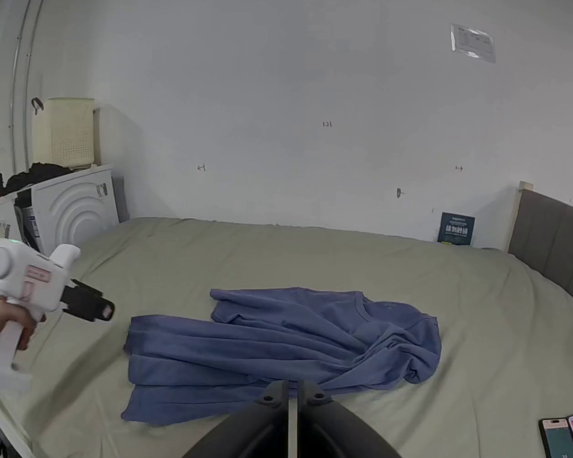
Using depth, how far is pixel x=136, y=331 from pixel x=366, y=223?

Approximately 103.4 centimetres

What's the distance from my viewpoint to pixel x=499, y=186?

Approximately 94.8 centimetres

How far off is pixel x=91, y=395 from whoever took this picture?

Approximately 28.6 centimetres

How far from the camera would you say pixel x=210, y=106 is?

Approximately 121.5 centimetres

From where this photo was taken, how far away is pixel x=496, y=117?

Approximately 87.2 centimetres

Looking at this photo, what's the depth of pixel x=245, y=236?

Approximately 102.6 centimetres

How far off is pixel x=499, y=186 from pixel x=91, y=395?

Approximately 156.4 centimetres

